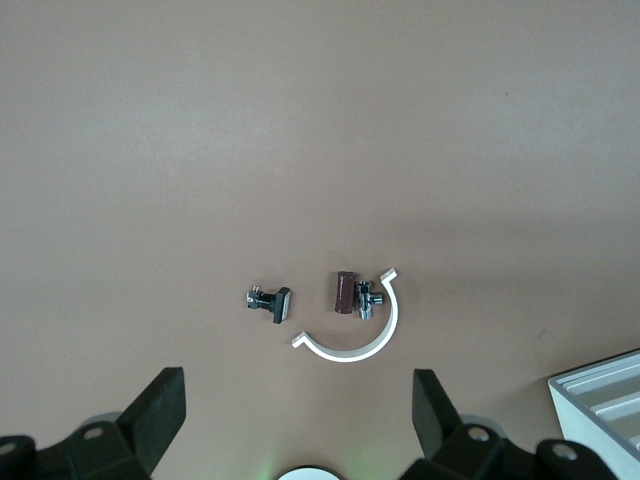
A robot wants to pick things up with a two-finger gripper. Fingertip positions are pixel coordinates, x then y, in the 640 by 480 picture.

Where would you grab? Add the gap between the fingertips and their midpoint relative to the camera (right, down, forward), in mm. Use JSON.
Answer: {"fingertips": [[347, 317], [366, 273]], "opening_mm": 76, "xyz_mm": [53, 81, 609]}

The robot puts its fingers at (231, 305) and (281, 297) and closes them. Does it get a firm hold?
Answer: No

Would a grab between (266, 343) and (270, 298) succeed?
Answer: No

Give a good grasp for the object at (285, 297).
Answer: [[244, 301], [293, 304]]

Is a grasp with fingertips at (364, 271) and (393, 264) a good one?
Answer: No

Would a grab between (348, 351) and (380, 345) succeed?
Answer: No

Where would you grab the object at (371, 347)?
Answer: [[363, 334], [379, 357]]

